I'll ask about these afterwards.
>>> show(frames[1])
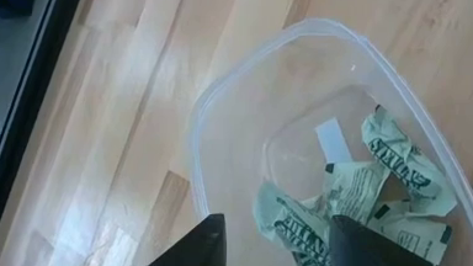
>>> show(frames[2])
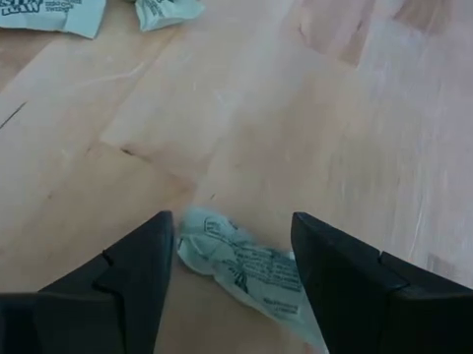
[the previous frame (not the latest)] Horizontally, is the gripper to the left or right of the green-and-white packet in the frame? Left
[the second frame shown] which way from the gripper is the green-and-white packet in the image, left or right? Left
